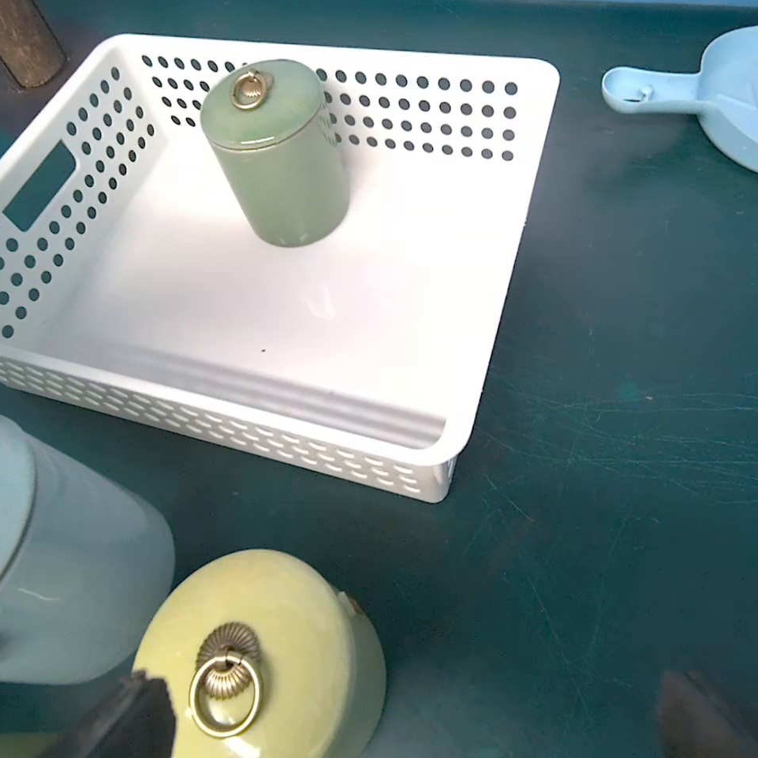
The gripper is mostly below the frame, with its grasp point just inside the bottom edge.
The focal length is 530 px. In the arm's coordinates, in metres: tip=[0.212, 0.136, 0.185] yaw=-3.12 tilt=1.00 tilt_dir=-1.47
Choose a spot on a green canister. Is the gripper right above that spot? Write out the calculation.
Green canister: pixel (280, 158)
Where the gripper would land: (452, 739)
Offset right in the image ≈ -0.095 m
Offset up in the image ≈ 0.293 m
Image right, in the arm's axes = (cos(yaw), sin(yaw)) = (cos(-3.12), sin(-3.12)) = (-1.000, -0.022)
Image up, in the arm's axes = (-sin(yaw), cos(yaw)) = (0.022, -1.000)
Move = offset right * image right + offset up * image up = -0.095 * (-1.000, -0.022) + 0.293 * (0.022, -1.000) = (0.101, -0.291) m
Goal = tip + move = (0.212, 0.136) + (0.101, -0.291) = (0.313, -0.155) m
Distance to move = sqrt(0.101^2 + (-0.291)^2) = 0.308 m
Lined up (within 0.02 m)? 0.308 >= 0.02, so no
